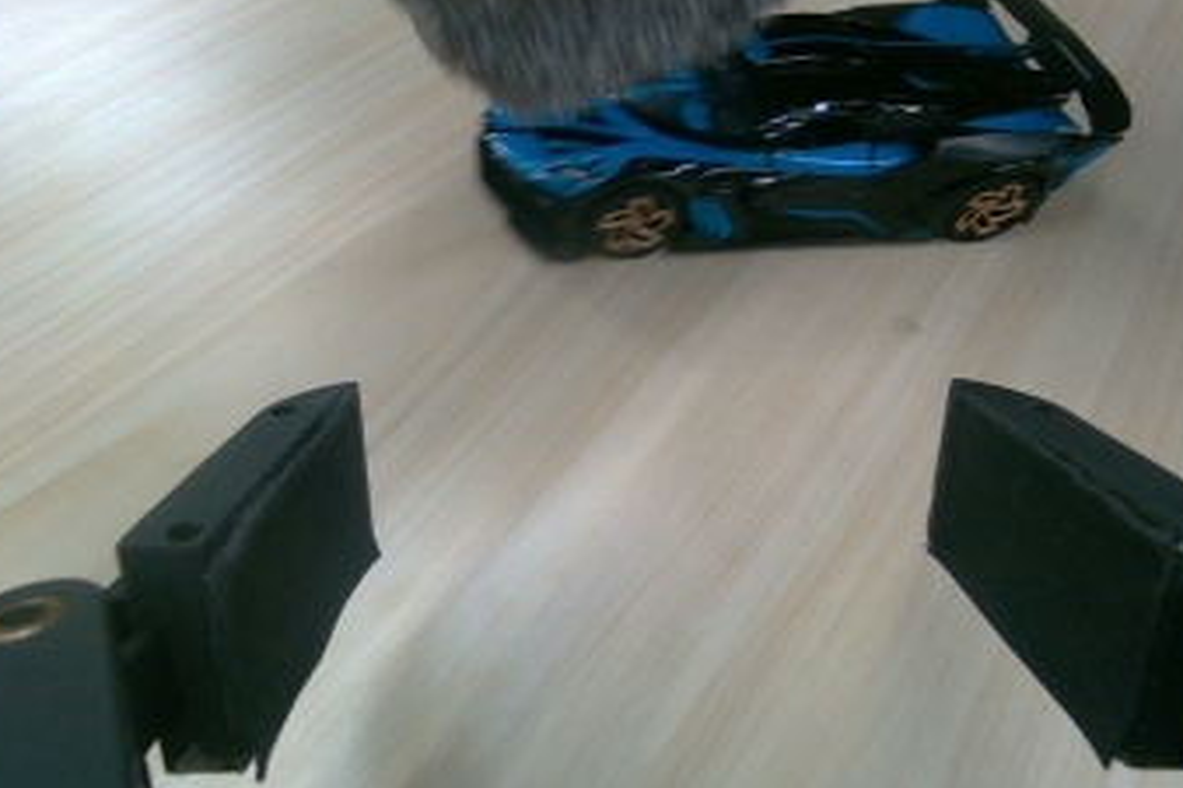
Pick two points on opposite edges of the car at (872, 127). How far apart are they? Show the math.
Real size: about 15.0 cm
Endpoints: (506, 201), (1113, 80)
Apparent size = sqrt((1113 - 506)^2 + (201 - 80)^2) = 619 px
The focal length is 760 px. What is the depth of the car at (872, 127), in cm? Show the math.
Depth = focal length * real size / apparent size = 760 * 15.0 / 619 = 18.4 cm
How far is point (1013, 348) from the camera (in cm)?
17.7
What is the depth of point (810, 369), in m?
0.168
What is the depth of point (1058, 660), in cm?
6.6
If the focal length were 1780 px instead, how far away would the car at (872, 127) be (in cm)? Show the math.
Depth = focal length * real size / apparent size = 1780 * 15.0 / 619 = 43.1 cm
